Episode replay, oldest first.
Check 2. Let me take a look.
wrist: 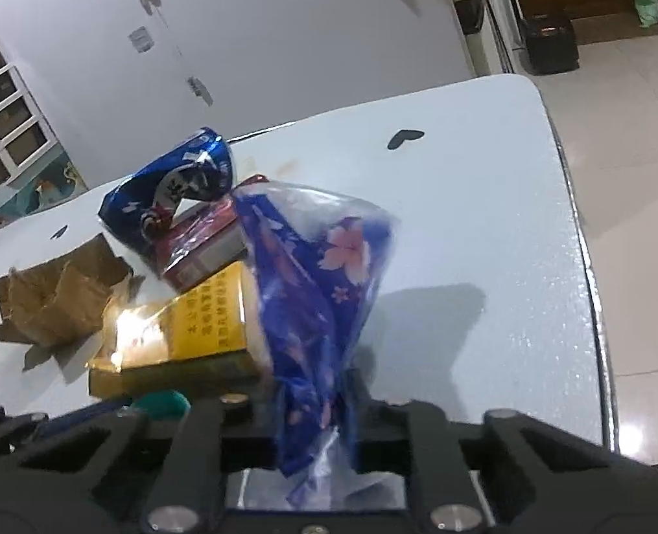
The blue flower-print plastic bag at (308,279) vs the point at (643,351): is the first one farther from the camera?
no
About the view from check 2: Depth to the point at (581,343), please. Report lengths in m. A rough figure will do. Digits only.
0.16
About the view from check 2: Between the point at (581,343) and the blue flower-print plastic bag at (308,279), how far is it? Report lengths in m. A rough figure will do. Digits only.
0.10
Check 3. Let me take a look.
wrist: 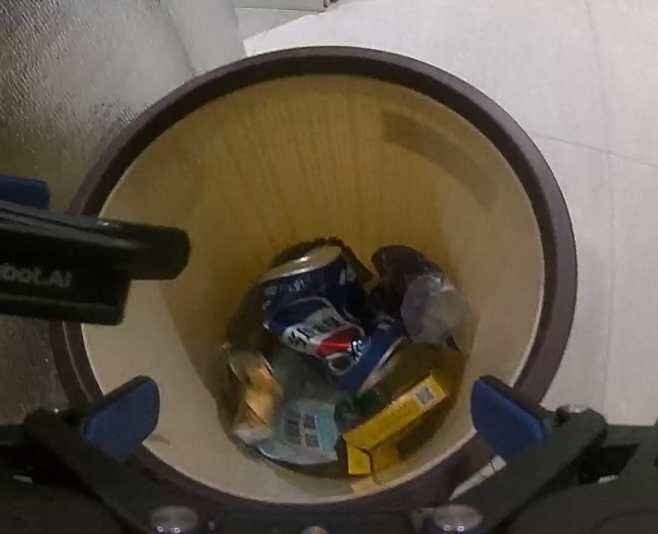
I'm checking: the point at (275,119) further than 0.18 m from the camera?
yes
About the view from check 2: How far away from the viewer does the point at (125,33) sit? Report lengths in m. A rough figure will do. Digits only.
0.97
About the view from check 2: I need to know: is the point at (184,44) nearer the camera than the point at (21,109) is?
yes
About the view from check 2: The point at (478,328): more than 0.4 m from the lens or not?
no
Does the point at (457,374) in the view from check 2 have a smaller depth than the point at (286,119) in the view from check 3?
yes
